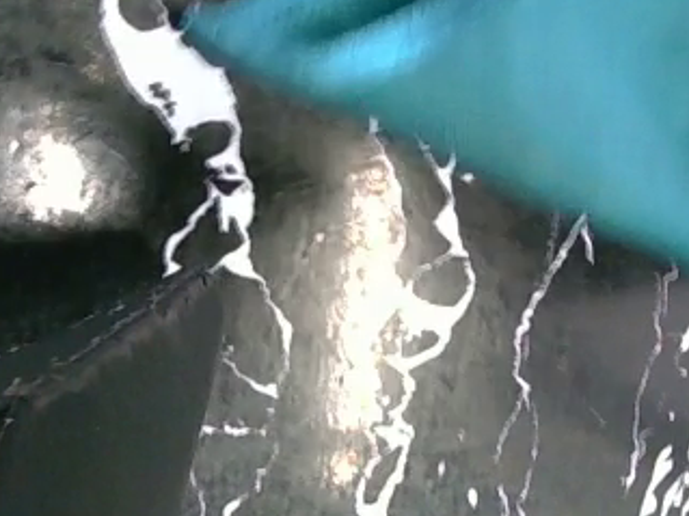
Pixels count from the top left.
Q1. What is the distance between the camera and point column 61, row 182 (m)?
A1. Its depth is about 0.152 m.

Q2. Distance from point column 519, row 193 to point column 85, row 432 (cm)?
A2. I'd say 12.7 cm.

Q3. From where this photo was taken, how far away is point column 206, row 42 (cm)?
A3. Approximately 15.8 cm.

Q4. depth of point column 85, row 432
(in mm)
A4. Somewhere near 106 mm.

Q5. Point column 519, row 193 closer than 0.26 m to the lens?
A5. yes

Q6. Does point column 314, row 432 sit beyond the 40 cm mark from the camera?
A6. no

